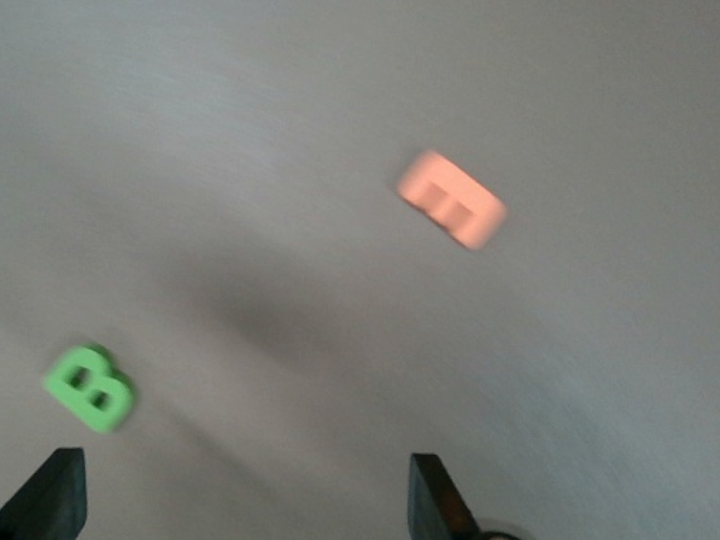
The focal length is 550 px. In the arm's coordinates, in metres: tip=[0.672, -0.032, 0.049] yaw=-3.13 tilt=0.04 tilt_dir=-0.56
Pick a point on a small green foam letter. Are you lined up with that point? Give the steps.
Small green foam letter: at (84, 381)
Spot straight below the gripper: (261, 418)
Offset right in the image ~ -0.069 m
Offset up in the image ~ 0.017 m
Image right, in the arm's axes = (cos(yaw), sin(yaw)) = (cos(-3.13), sin(-3.13)) = (-1.000, -0.012)
Image up, in the arm's axes = (-sin(yaw), cos(yaw)) = (0.012, -1.000)
Move = offset right * image right + offset up * image up = -0.069 * (-1.000, -0.012) + 0.017 * (0.012, -1.000) = (0.069, -0.016) m
Target = tip + move = (0.672, -0.032) + (0.069, -0.016) = (0.741, -0.048) m
Length of the move = sqrt(0.069**2 + (-0.016)**2) = 0.071 m
Lined up (within 0.02 m)? 0.071 >= 0.02, so no
